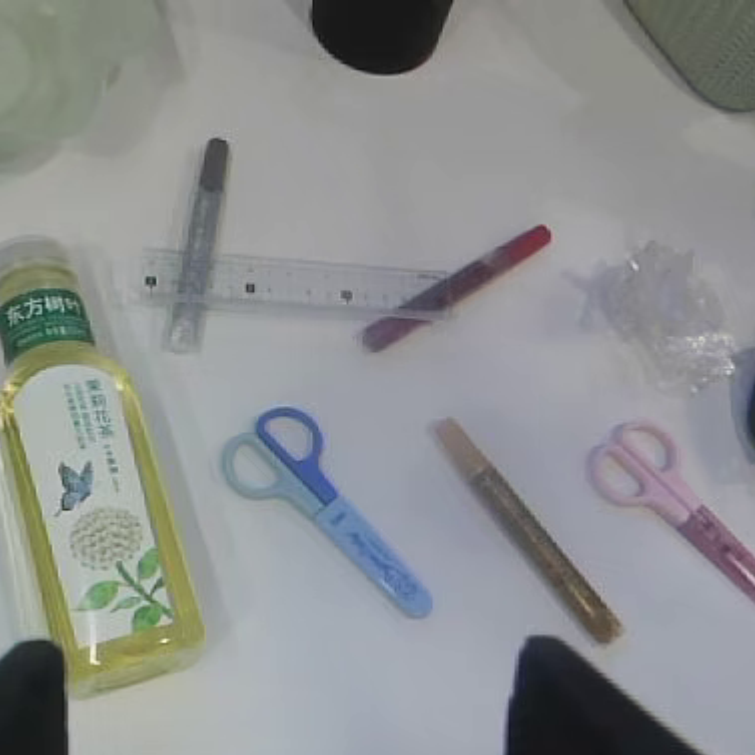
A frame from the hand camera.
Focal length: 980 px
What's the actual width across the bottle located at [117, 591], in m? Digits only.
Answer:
0.057
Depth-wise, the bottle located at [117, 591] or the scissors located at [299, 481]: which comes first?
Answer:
bottle
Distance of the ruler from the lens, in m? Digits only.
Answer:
0.507
